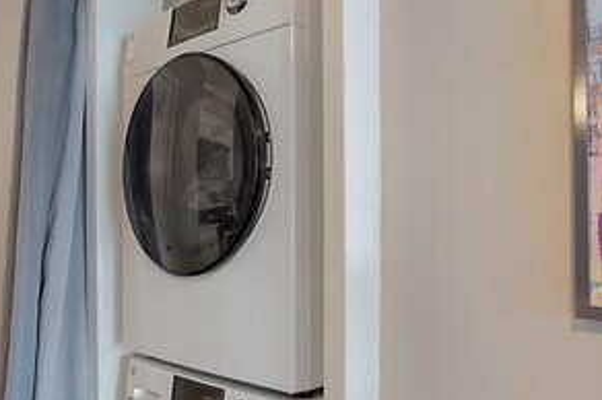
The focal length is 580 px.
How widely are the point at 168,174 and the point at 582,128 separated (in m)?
0.87

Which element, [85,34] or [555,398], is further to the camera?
[85,34]

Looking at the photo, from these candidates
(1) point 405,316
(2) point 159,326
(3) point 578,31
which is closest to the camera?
(3) point 578,31

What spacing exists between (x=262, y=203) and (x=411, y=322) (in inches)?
14.5

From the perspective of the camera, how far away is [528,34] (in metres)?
0.94

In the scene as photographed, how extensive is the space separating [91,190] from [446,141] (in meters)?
0.99

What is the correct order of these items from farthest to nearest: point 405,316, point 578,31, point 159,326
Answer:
point 159,326 → point 405,316 → point 578,31

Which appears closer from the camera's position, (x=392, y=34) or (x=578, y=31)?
(x=578, y=31)

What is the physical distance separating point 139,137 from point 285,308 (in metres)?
0.61

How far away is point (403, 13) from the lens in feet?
3.60

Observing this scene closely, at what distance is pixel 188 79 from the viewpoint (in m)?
1.31

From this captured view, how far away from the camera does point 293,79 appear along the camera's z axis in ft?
3.72

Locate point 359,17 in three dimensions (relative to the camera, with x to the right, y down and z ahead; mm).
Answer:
(104, -332, 1079)

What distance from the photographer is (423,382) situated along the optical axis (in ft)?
3.43

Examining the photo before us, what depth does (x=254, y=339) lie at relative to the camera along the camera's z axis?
3.83 ft

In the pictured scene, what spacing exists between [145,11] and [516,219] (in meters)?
1.24

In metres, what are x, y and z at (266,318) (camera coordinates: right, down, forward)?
(-0.07, 0.24, 1.15)

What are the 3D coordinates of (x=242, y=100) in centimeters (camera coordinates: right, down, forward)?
(-12, -20, 119)

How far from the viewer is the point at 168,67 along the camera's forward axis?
4.49 feet

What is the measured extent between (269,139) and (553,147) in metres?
0.51

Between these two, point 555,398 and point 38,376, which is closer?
point 555,398

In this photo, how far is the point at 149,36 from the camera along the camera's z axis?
1.46 metres

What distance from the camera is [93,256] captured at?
1.56 meters
